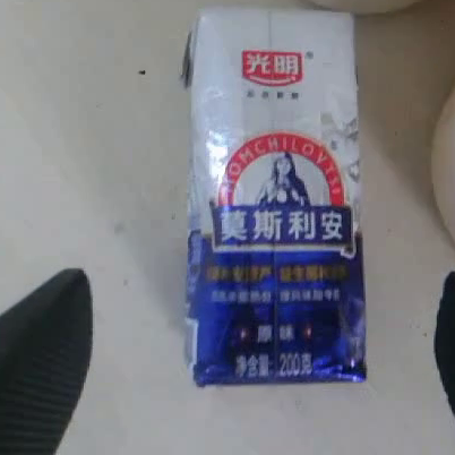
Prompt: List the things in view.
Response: A carton, pale rounded objects, dark gripper fingers, a pale surface

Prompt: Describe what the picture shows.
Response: A white and blue carton with Chinese writing and a red arch logo lies on a pale surface, with dark gripper fingers at the left and right edges and pale rounded objects partly visible at the upper right.

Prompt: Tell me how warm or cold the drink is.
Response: I can't tell its temperature from a photo.

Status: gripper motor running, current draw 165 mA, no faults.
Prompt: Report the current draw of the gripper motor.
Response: 165 mA

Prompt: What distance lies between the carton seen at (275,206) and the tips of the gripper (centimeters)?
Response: 3.3 centimeters

